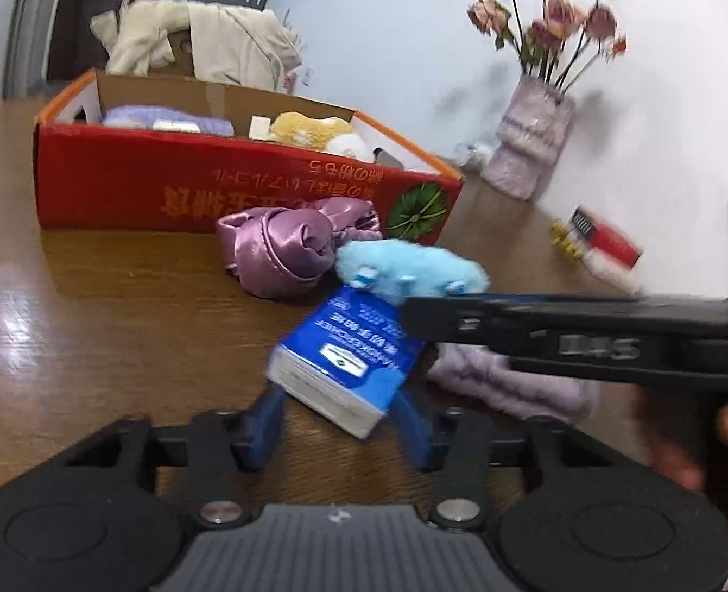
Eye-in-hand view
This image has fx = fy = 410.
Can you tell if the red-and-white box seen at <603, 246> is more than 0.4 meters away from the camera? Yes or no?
Yes

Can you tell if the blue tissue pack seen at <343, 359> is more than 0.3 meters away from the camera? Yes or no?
No

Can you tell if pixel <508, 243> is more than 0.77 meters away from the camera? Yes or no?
No

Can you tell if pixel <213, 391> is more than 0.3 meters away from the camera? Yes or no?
No

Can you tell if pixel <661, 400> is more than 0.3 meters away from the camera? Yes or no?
No

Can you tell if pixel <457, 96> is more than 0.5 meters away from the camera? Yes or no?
Yes

